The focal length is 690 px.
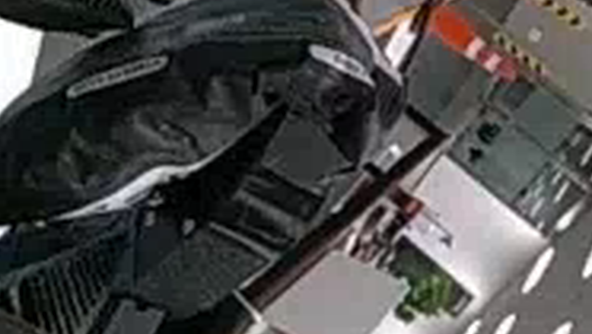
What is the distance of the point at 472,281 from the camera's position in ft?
29.29

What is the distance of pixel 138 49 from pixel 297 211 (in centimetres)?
5.7

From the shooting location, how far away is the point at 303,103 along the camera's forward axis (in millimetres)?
164

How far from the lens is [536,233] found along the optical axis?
897.9 centimetres

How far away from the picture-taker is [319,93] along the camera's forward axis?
0.537 ft

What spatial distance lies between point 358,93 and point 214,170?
1.66 inches

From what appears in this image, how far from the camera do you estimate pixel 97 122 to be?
0.529 feet

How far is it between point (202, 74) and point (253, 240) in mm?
50

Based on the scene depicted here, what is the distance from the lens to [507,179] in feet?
28.49

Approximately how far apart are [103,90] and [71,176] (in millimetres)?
24

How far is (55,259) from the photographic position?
0.16 meters

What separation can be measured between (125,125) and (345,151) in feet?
0.18

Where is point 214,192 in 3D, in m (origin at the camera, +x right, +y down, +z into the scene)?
(-0.020, 0.006, 0.177)

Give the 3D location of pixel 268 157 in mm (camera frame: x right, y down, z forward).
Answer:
(-6, -2, 170)

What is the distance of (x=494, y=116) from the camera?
8.48 meters

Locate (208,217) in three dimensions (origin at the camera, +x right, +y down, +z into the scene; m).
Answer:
(-0.021, 0.013, 0.175)

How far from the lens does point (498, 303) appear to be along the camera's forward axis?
910.3 centimetres

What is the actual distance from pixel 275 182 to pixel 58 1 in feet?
0.22
